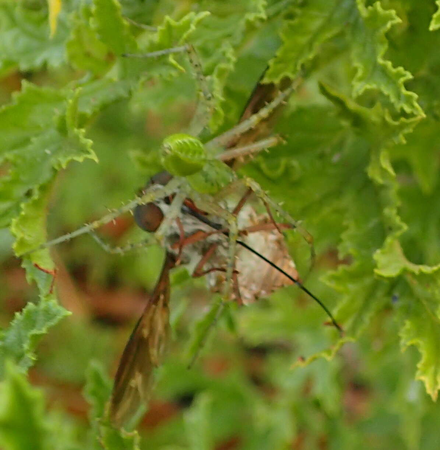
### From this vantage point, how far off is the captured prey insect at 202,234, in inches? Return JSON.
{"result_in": 3.3}

